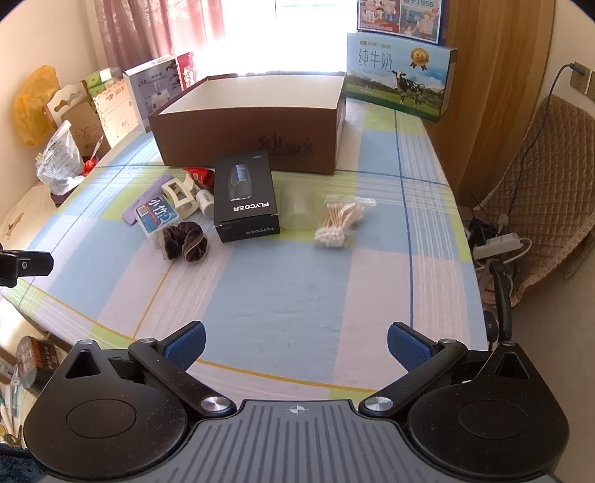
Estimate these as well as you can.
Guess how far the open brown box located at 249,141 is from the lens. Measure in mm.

I'd estimate 429 millimetres.

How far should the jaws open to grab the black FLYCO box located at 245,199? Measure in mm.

I'd put it at 79 millimetres.

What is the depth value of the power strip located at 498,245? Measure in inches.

The depth is 25.1 inches.

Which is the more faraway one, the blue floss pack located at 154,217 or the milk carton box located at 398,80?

The milk carton box is the more distant one.

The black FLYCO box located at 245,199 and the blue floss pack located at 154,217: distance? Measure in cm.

Around 14.2 centimetres.

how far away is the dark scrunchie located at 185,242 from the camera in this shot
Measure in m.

The dark scrunchie located at 185,242 sits about 0.325 metres away.

